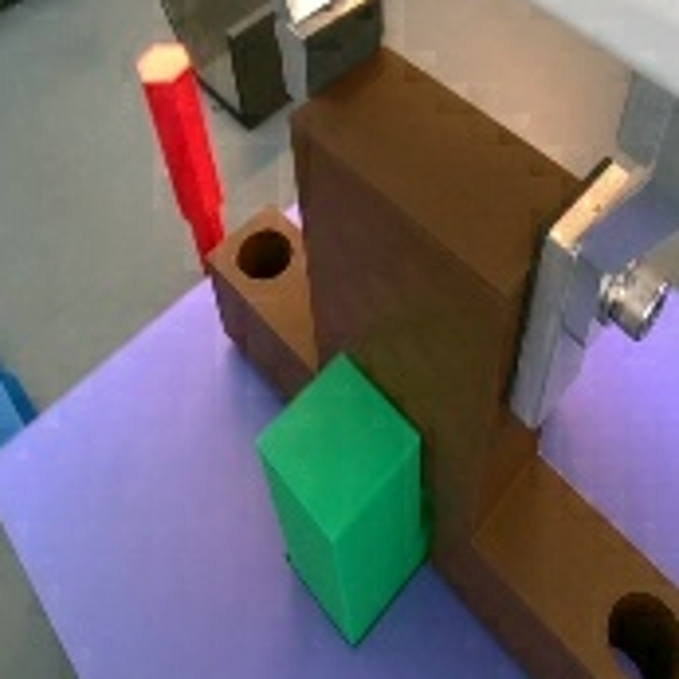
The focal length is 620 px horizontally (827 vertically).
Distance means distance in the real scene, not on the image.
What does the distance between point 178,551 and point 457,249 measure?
129 millimetres

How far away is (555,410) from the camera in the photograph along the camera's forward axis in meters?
0.21

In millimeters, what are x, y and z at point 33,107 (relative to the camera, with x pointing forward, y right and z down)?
(436, -203, -115)

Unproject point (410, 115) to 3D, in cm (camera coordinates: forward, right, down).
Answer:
(14.3, 1.6, -3.8)

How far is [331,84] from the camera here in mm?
151

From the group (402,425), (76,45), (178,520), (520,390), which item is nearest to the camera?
(520,390)

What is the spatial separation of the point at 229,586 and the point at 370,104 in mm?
118

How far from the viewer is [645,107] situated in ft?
0.30

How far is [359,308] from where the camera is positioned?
0.16m

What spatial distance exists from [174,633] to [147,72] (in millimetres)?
164

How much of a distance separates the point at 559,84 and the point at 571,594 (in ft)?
1.01

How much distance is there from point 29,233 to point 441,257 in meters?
0.32

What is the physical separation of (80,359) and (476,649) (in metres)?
0.23

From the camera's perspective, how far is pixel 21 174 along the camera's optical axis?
1.314ft

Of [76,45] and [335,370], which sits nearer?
[335,370]

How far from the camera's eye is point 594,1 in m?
0.07

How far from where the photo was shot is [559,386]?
0.433 feet

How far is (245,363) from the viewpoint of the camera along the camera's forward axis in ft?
0.78

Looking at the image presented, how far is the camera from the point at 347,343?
0.562 ft

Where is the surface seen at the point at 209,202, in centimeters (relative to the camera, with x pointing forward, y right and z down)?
(29.5, -5.9, -4.7)

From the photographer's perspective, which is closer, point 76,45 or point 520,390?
point 520,390

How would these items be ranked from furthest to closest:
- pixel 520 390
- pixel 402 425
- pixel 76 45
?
pixel 76 45
pixel 402 425
pixel 520 390

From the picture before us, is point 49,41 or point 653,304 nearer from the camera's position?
point 653,304
